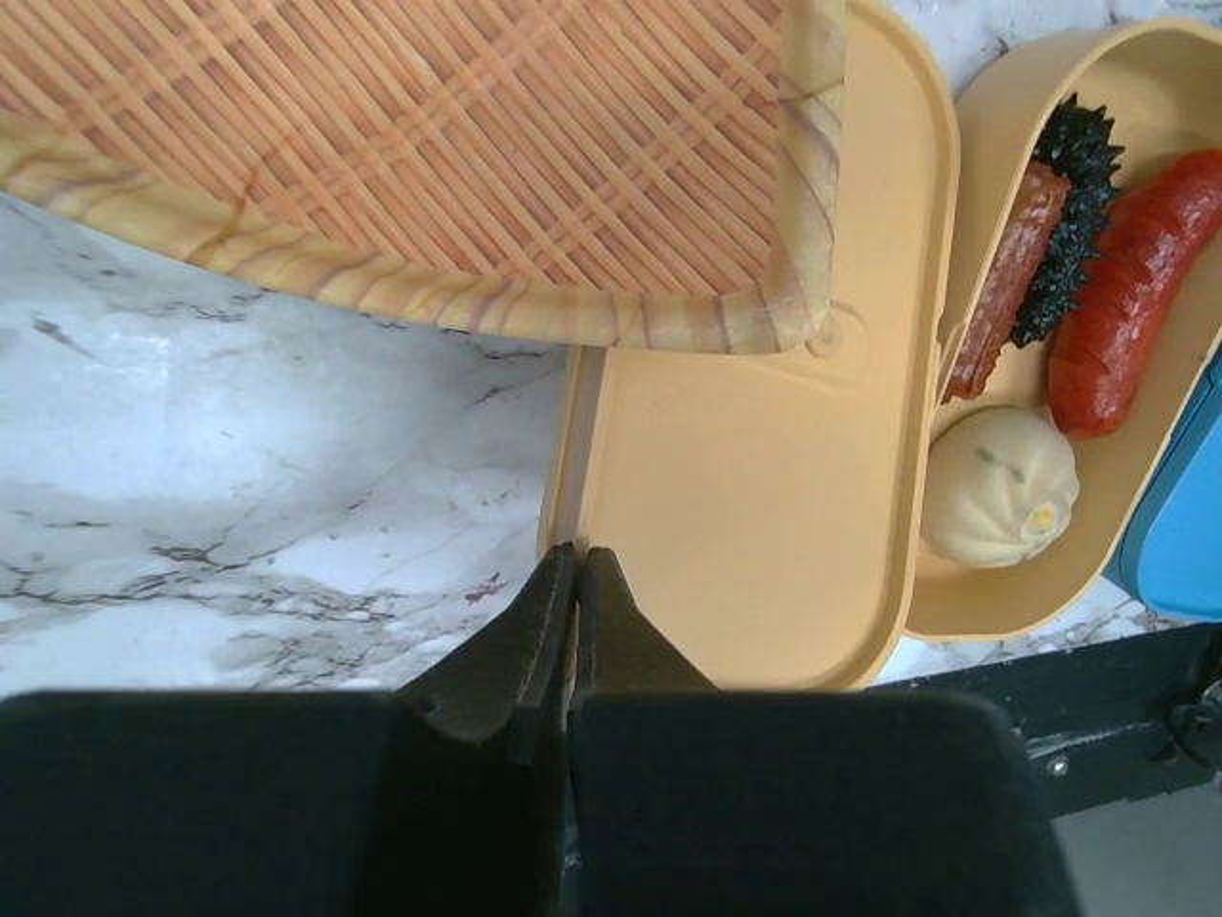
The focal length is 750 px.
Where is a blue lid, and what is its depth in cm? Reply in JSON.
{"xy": [1169, 558], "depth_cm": 26.5}
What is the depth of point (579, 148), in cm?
17.0
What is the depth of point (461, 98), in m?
0.169
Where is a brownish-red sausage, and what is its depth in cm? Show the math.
Position in the image: (1033, 218)
Endpoints: (968, 398), (1051, 168)
Apparent size = sqrt((1051 - 968)^2 + (398 - 168)^2) = 245 px
True size: about 6.7 cm
Depth = focal length * true size / apparent size = 750 * 6.7 / 245 = 20.5 cm
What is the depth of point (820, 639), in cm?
19.0
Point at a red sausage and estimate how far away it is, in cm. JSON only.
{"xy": [1169, 218], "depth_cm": 22.5}
